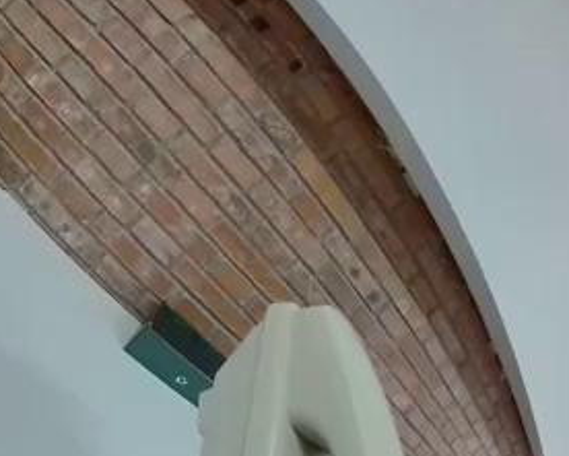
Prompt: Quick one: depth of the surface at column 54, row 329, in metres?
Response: Approximately 0.443 metres

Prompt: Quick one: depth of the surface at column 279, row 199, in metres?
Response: Approximately 0.717 metres

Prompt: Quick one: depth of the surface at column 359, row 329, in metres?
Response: Approximately 0.771 metres

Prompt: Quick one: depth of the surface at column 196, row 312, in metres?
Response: Approximately 0.697 metres

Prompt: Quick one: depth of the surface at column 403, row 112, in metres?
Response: Approximately 0.598 metres

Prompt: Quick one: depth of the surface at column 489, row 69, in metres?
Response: Approximately 0.607 metres

